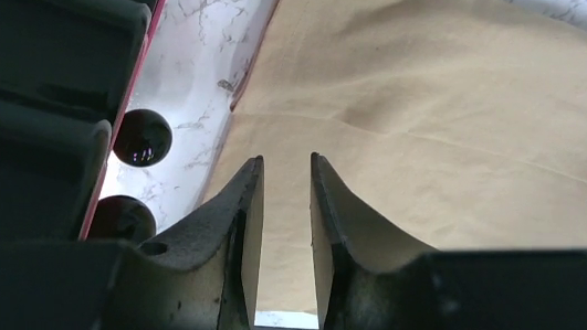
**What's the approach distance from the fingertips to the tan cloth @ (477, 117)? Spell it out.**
ten centimetres

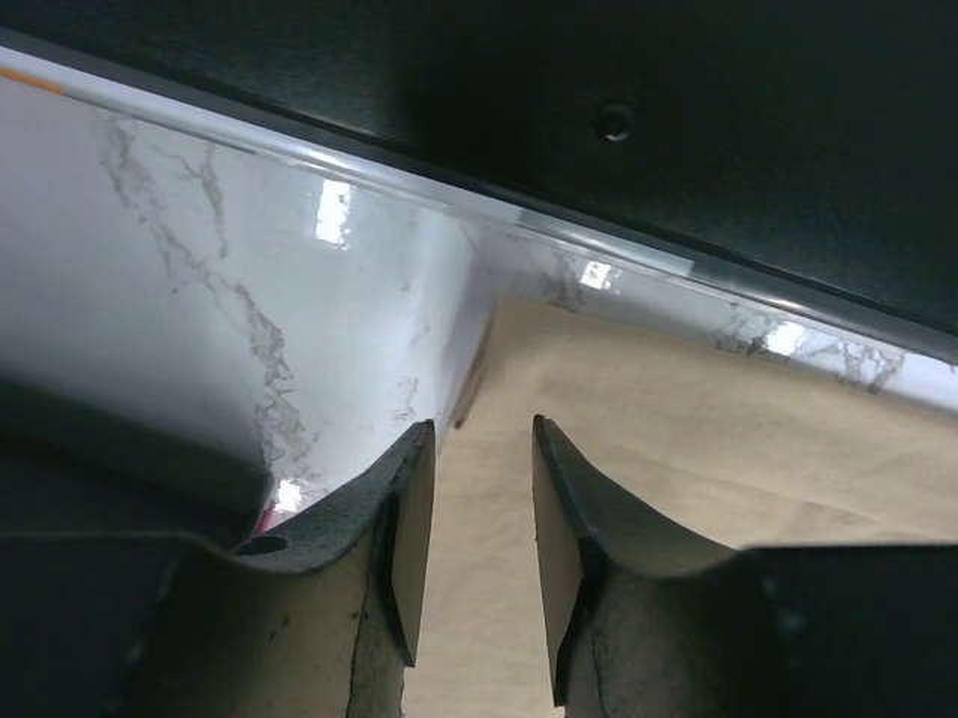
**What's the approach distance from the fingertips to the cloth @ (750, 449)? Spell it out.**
three centimetres

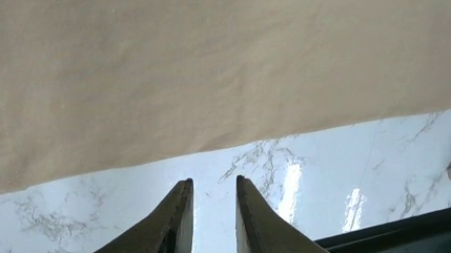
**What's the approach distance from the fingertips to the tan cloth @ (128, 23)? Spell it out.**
eleven centimetres

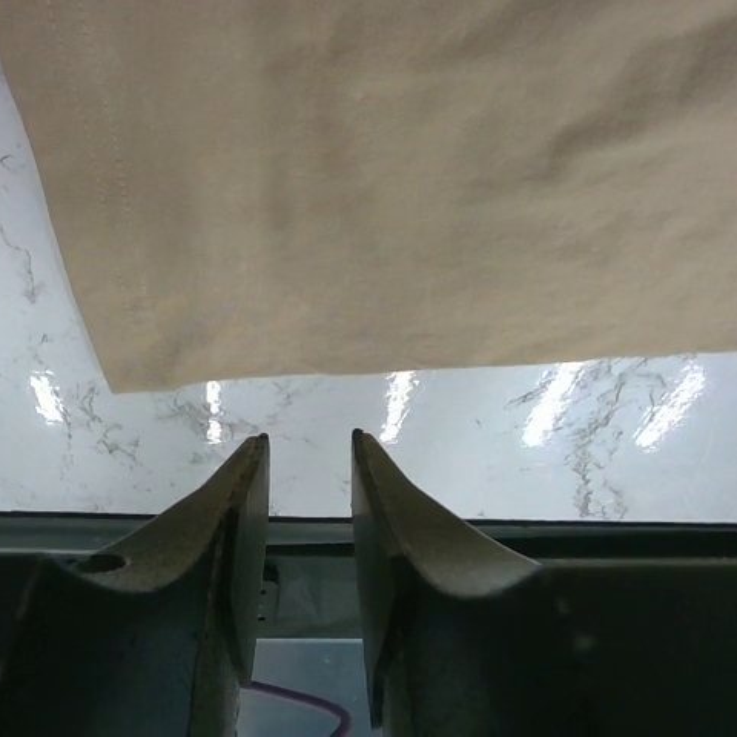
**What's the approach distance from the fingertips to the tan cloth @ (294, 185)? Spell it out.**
seven centimetres

